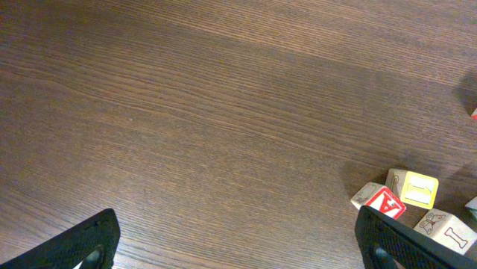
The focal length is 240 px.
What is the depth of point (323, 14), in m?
0.276
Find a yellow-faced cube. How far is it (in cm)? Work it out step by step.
Position in the image: (419, 189)
Opposite edges: (406, 203), (415, 172)
Size in the image = √((415 - 406)² + (203 - 172)²) = 32 px
Real size ≈ 3.0 cm
Depth = focal length × real size / size in the image = 240 × 3.0 / 32 = 22.5 cm
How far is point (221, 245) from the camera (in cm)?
26.3
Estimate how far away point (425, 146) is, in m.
0.260
